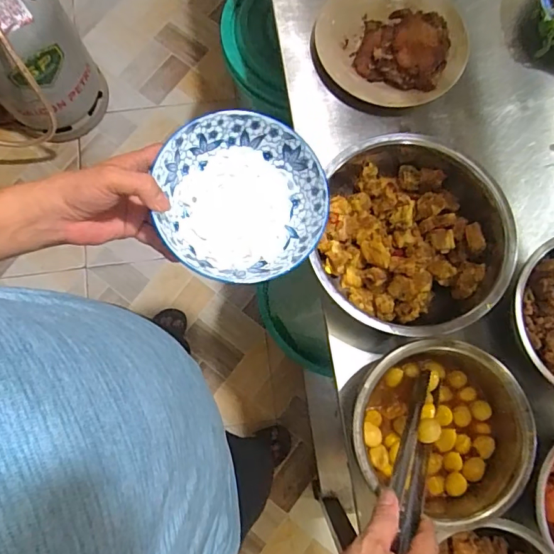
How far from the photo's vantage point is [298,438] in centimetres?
125.8

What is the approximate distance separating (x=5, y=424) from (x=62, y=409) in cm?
3.4

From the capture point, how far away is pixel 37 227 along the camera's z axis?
414mm

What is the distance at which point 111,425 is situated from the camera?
0.256m

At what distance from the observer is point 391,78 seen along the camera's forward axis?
641mm

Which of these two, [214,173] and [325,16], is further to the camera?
[325,16]

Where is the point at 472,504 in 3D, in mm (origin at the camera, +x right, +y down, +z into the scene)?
(208, 242, 495)

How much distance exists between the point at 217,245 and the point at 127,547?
29.9cm

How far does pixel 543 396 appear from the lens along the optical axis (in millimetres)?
594

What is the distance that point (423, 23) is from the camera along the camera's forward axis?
629 millimetres

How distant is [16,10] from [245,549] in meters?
1.404

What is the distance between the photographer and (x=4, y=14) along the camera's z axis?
1031 mm

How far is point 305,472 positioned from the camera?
124.3cm

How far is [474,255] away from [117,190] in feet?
1.389

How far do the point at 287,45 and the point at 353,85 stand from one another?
4.43 inches

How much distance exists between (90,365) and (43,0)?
115.3 cm

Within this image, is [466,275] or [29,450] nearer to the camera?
[29,450]

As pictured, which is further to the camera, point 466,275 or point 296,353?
point 296,353

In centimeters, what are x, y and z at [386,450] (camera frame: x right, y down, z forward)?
(12.4, 19.6, 52.4)

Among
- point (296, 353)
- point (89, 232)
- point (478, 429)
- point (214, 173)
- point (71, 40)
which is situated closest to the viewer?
point (89, 232)

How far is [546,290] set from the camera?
0.574 metres

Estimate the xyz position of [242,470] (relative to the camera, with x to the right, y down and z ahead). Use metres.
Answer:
(-0.083, 0.463, 1.107)

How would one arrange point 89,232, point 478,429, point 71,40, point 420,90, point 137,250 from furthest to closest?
point 137,250 → point 71,40 → point 420,90 → point 478,429 → point 89,232
